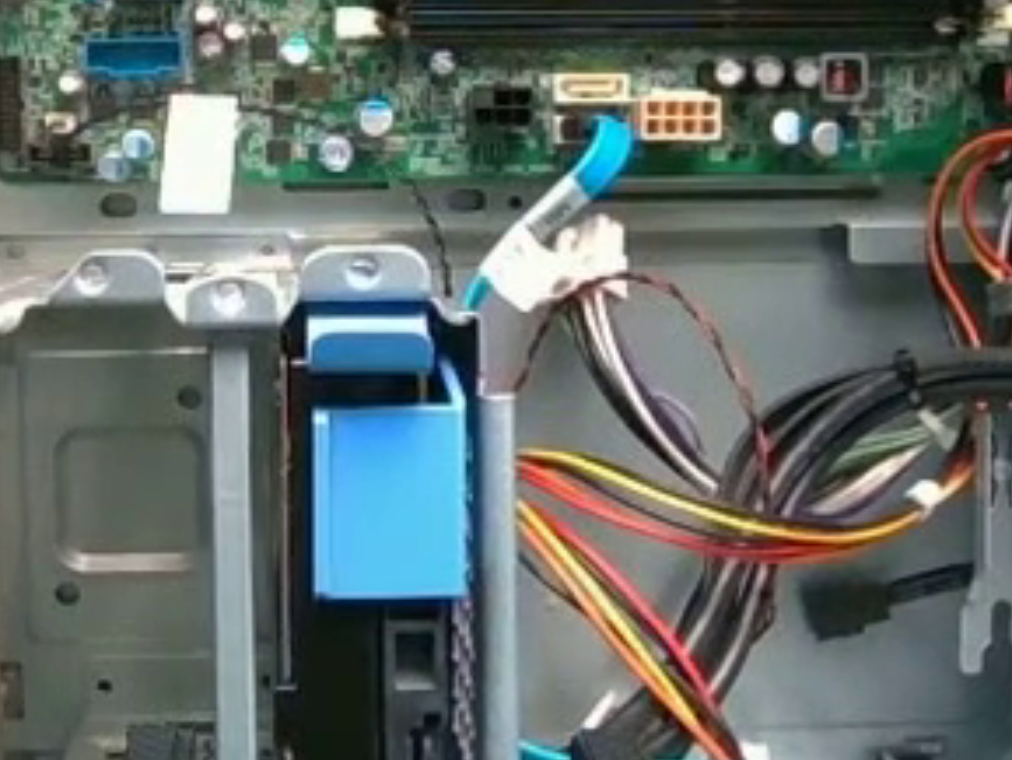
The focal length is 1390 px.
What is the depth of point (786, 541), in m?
0.273
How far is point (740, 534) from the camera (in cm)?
27.1
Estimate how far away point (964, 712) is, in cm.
35.0
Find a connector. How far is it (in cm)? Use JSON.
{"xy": [674, 120], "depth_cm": 31.9}
